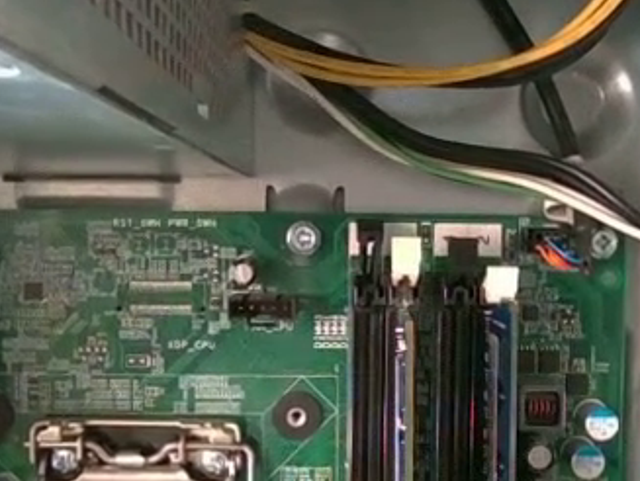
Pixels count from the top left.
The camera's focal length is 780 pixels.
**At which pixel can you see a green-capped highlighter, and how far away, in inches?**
I can't find the green-capped highlighter in this picture.

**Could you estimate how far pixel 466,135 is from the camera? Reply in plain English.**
Depth: 7.6 in.

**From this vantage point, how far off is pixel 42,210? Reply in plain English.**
Somewhere near 7.5 in.

